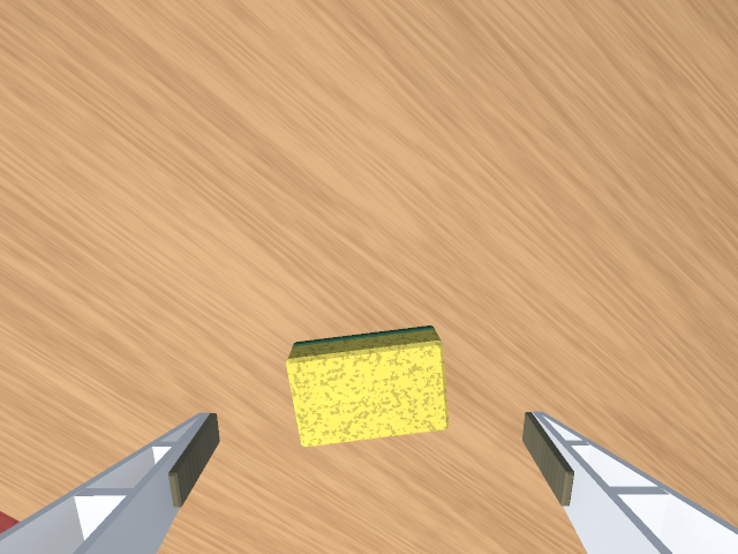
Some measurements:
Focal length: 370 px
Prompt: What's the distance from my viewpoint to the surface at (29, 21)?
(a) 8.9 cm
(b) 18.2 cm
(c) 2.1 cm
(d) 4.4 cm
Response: b

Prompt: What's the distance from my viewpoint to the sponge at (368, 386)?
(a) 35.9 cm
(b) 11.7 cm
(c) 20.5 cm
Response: c

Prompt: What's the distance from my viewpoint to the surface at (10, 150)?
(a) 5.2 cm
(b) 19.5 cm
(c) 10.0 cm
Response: b

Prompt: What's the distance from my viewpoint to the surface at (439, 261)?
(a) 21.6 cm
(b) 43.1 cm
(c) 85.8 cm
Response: a

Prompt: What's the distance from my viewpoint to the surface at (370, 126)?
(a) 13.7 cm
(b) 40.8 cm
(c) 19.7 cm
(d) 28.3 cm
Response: c

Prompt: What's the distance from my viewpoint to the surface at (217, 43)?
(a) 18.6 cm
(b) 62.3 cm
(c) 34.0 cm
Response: a

